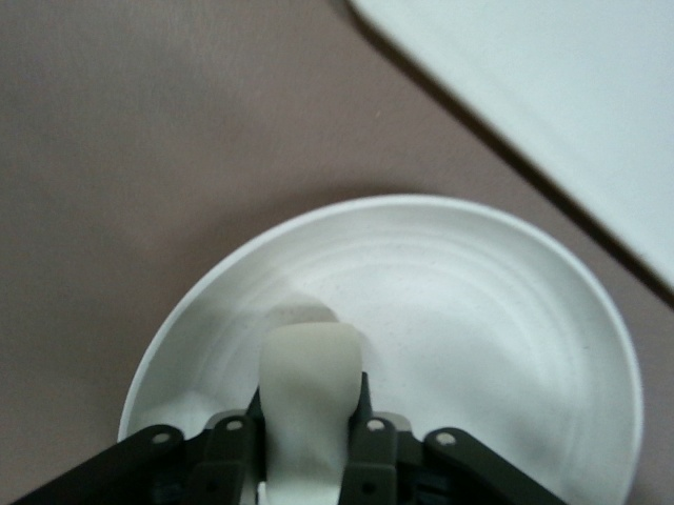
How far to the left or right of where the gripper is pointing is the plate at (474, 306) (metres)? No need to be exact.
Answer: right by 0.06m
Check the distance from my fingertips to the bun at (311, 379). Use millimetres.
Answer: 44mm
